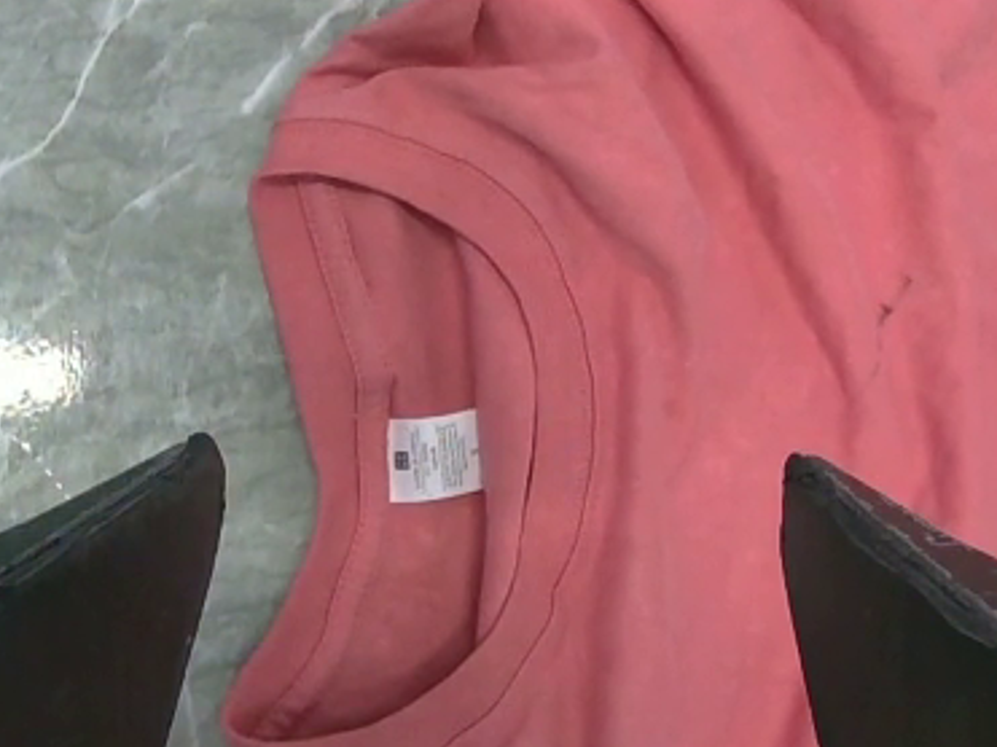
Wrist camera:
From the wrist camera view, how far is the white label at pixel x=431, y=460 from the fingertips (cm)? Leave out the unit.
17.8
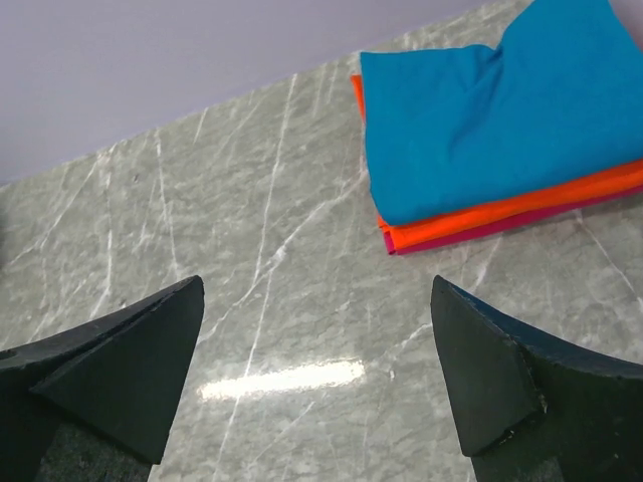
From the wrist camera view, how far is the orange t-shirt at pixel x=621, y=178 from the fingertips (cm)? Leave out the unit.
30.6
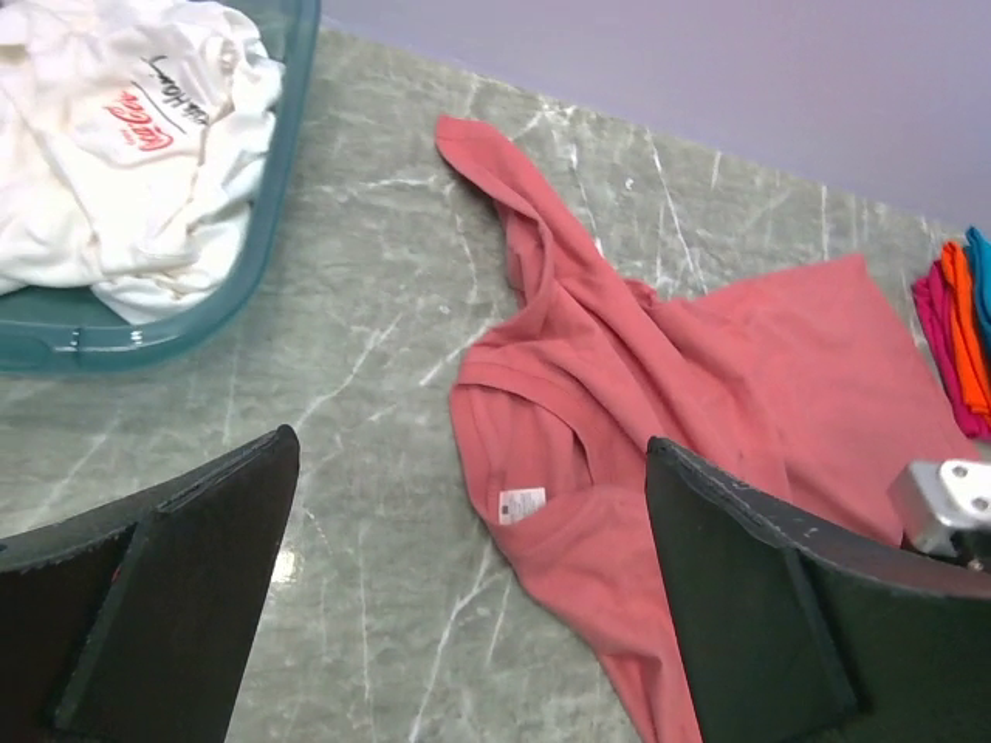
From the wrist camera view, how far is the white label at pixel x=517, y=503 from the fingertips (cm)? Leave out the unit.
26.4
